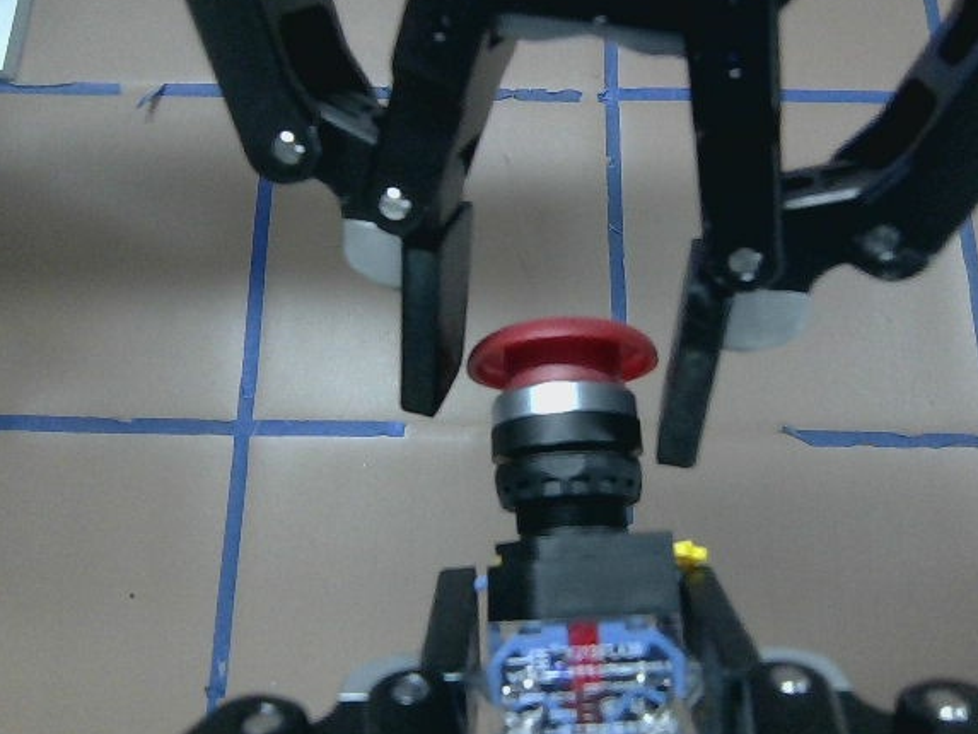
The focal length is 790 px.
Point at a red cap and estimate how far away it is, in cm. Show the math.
Position in the image: (541, 350)
Opposite edges: (470, 357), (653, 345)
Span in the image = sqrt((653 - 470)^2 + (357 - 345)^2) = 183 px
Actual span ≈ 4.0 cm
Distance = focal length * actual span / span in the image = 790 * 4.0 / 183 = 17.3 cm
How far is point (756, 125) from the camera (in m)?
0.117
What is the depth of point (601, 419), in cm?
15.8
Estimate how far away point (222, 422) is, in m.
0.497
